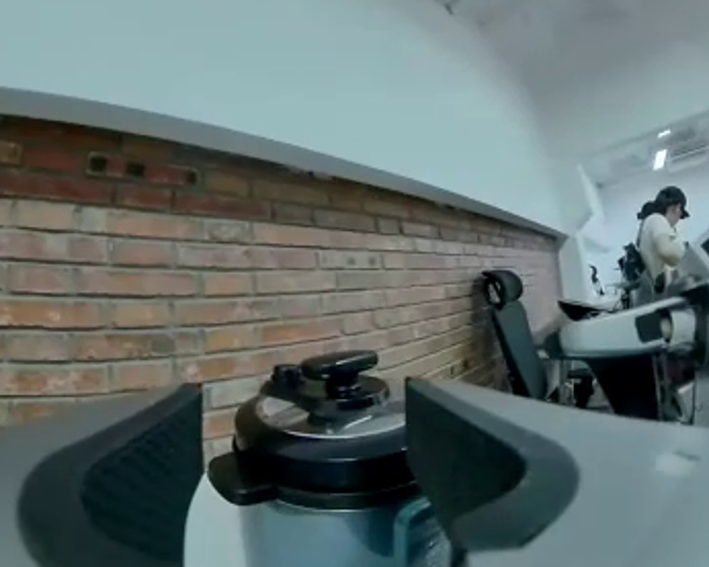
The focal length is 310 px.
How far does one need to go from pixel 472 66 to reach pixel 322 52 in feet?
4.31

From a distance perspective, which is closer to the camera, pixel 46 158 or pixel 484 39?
pixel 46 158

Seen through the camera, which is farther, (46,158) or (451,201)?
(451,201)

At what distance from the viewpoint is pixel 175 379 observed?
0.53m

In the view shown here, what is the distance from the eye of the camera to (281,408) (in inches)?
12.46

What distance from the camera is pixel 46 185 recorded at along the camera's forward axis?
372 mm

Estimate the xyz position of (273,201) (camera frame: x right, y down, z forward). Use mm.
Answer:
(-195, -198, 712)

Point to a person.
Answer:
(658, 230)

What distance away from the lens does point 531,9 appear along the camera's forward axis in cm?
175.9

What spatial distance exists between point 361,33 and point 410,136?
0.39 metres

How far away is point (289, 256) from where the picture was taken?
0.73 meters

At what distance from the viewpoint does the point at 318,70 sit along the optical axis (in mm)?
668

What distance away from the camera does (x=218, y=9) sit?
473 mm

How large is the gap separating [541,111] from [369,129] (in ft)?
9.18

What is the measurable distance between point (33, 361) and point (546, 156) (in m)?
3.25

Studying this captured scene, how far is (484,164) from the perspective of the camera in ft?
4.30

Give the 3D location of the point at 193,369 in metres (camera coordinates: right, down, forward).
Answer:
(-0.310, 0.179, 0.556)

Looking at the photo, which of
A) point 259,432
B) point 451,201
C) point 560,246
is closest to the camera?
point 259,432
